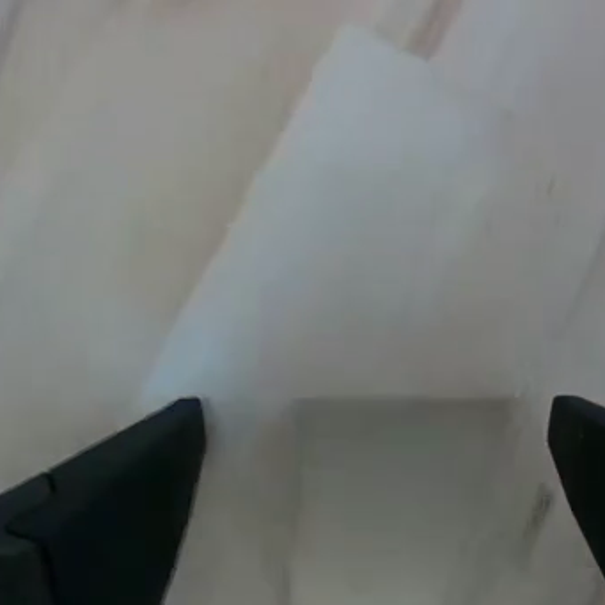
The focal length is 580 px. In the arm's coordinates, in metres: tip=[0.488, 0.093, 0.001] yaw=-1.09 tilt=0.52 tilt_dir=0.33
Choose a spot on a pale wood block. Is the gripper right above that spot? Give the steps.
Pale wood block: at (400, 504)
Going straight down, the gripper lands at: (373, 425)
Gap right in the image ≈ 0.006 m
Gap up in the image ≈ -0.015 m
Image right, in the arm's axes = (cos(yaw), sin(yaw)) = (cos(-1.09), sin(-1.09)) = (0.462, -0.887)
Image up, in the arm's axes = (-sin(yaw), cos(yaw)) = (0.887, 0.462)
Move = gap right · image right + gap up · image up = 0.006 · (0.462, -0.887) + (-0.015) · (0.887, 0.462) = (-0.011, -0.012) m
New position = tip + move = (0.488, 0.093) + (-0.011, -0.012) = (0.477, 0.081) m
Distance to move = √((-0.011)² + (-0.012)²) = 0.016 m
Lined up (within 0.02 m)? 0.016 < 0.02, so yes
